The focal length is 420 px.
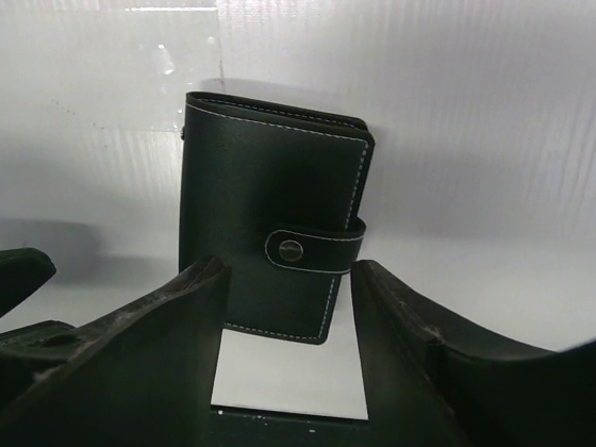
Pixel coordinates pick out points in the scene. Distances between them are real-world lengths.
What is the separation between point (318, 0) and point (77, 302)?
0.196m

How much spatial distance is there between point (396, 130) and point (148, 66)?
0.349 feet

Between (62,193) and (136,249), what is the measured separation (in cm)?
4.4

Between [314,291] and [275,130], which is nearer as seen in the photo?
[275,130]

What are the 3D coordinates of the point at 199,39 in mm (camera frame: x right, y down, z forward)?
(-39, -73, 164)

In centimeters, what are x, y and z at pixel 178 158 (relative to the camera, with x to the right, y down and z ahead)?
(-5.3, -2.9, 18.7)

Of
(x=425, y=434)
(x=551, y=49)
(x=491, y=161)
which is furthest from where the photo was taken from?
(x=491, y=161)

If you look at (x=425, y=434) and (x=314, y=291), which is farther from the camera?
(x=314, y=291)

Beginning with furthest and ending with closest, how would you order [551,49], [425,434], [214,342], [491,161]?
[491,161] > [551,49] > [214,342] > [425,434]

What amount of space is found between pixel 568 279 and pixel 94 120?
0.761 ft

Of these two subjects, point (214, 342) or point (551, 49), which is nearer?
point (214, 342)

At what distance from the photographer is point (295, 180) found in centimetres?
16.6

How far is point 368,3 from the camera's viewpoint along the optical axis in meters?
0.154

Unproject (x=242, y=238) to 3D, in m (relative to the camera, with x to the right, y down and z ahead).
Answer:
(-0.024, 0.007, 0.180)

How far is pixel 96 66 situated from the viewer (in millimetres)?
172

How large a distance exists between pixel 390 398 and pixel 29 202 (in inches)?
7.72

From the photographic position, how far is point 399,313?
0.091 metres

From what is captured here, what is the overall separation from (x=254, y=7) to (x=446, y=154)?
3.85 inches

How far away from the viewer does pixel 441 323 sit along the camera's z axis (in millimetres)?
86

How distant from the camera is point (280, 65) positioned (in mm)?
166

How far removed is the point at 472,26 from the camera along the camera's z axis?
15.4 cm

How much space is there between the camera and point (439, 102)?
0.548 ft

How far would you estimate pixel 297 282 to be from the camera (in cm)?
18.6
